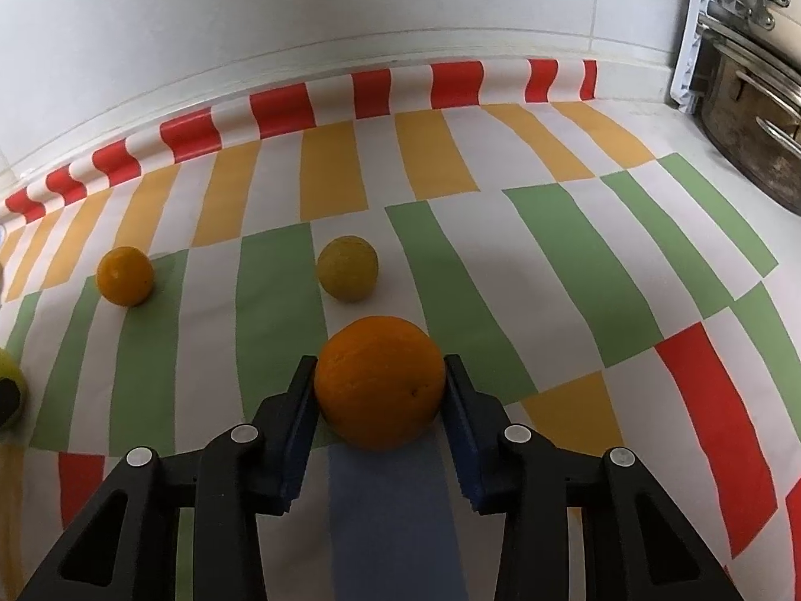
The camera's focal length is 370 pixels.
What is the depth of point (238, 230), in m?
0.191
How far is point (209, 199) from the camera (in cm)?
21.4
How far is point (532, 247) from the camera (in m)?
0.166
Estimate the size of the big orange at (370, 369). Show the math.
Real span ≈ 3.7 cm
Edge pixels: (340, 330), (420, 433)
Apparent span = √((420 − 340)² + (433 − 330)²) = 130 px
